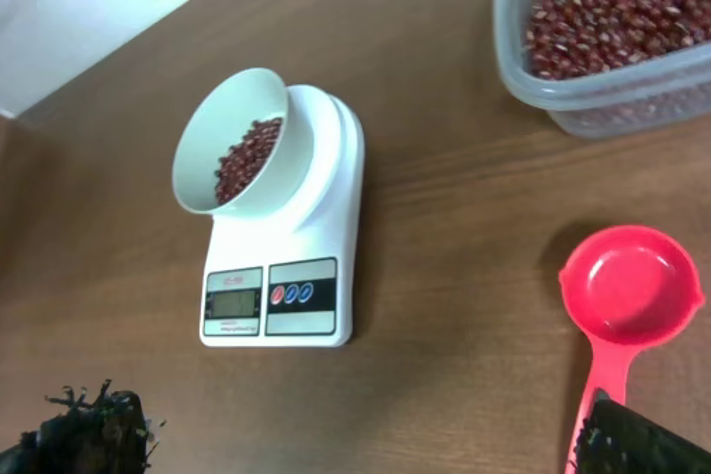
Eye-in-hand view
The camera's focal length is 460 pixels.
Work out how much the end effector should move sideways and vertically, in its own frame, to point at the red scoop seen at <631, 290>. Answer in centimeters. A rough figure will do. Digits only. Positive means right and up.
[13, -4]
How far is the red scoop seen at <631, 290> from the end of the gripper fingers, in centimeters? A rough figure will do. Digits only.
19
